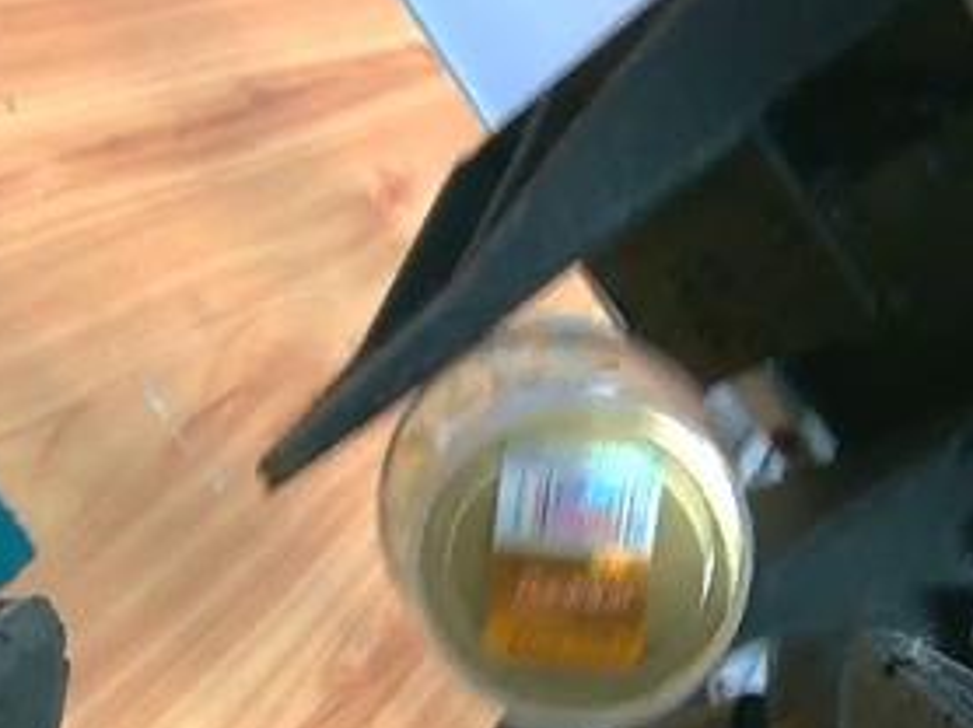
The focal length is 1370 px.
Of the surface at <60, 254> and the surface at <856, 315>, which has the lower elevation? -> surface at <60, 254>
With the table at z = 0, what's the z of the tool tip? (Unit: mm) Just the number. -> 202
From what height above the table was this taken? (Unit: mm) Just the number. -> 296
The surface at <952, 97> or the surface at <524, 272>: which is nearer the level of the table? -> surface at <524, 272>
